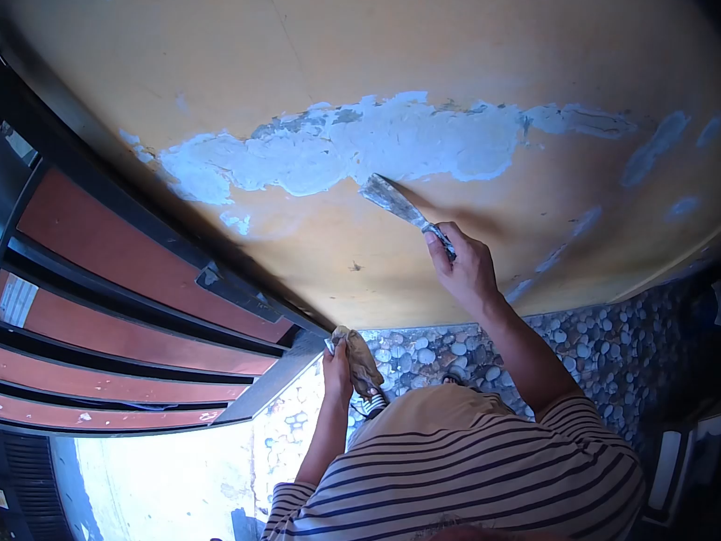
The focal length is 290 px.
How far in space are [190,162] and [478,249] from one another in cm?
40.2

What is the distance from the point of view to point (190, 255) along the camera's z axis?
42.5 cm

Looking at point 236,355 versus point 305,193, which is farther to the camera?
point 236,355

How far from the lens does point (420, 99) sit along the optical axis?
0.243 meters

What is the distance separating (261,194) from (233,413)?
116.7 cm

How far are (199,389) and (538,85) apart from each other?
41.94 inches

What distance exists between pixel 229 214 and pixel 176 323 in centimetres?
27.2

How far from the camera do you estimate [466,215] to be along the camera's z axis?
0.447 meters

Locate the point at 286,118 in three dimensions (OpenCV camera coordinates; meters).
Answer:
(-0.075, -0.158, 0.261)

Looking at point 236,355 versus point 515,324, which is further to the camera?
point 236,355

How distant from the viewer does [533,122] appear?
250 millimetres

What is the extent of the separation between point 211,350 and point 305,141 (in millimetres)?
623

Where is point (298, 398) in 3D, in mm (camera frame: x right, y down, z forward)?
(-350, 737, 1510)

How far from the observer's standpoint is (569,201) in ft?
1.265

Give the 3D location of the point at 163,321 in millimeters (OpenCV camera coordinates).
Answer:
(-399, 106, 477)

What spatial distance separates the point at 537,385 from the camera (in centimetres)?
36.7

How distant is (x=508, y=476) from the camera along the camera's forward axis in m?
0.183

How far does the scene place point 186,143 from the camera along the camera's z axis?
0.899 feet

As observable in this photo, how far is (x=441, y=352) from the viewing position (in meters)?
1.404

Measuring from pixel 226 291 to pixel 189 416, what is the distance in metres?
0.727
